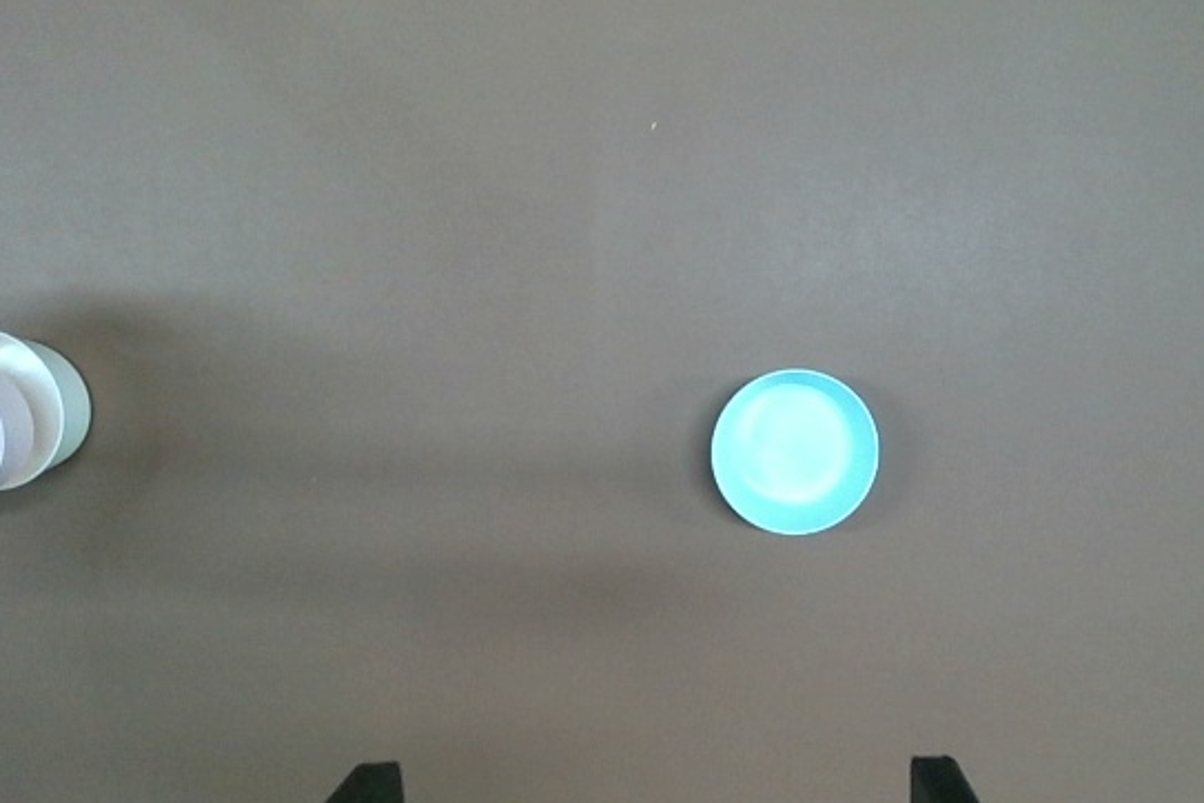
Let's figure out how wide the blue bowl located at (x=794, y=435) is.
A. 121 millimeters B. 515 millimeters C. 1061 millimeters D. 250 millimeters

A. 121 millimeters

What distance separates the blue bowl located at (x=794, y=435) from the camera?
A. 128 millimeters B. 380 millimeters C. 653 millimeters D. 221 millimeters

C. 653 millimeters

